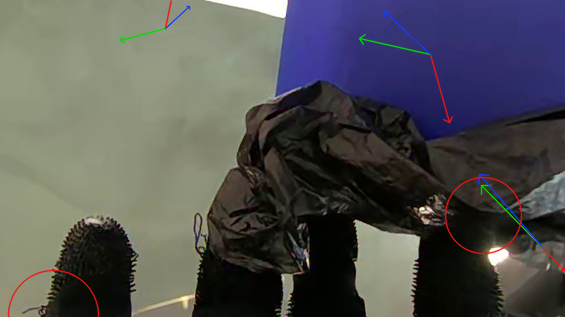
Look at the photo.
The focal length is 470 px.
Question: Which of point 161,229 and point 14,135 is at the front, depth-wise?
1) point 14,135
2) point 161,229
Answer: 1) point 14,135

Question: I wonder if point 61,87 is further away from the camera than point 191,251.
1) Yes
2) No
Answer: 2) No

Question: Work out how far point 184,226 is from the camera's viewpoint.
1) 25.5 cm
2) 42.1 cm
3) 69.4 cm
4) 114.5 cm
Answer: 3) 69.4 cm

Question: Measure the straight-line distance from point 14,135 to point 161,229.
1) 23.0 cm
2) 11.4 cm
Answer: 1) 23.0 cm

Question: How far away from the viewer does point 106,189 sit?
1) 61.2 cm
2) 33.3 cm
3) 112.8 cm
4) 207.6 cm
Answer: 1) 61.2 cm

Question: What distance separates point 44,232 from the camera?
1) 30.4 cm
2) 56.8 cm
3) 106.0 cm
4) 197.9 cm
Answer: 2) 56.8 cm

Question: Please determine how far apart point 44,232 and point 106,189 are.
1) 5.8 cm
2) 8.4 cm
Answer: 2) 8.4 cm

